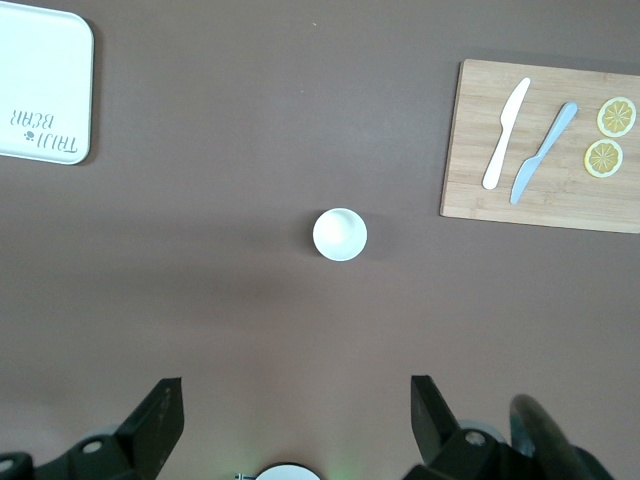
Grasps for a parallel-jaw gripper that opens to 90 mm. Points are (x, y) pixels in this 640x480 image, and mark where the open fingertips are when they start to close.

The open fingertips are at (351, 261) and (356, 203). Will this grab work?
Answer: Yes

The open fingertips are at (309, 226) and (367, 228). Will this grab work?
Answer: Yes

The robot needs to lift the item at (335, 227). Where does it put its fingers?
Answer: [[310, 241], [367, 222]]

